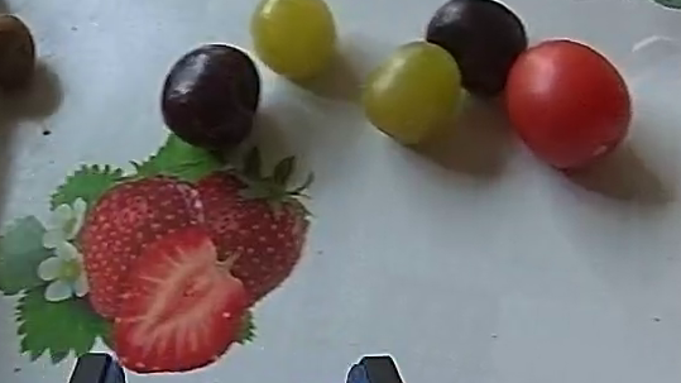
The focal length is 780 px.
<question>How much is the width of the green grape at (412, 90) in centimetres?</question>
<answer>2.6</answer>
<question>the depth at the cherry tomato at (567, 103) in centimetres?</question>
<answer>16.9</answer>
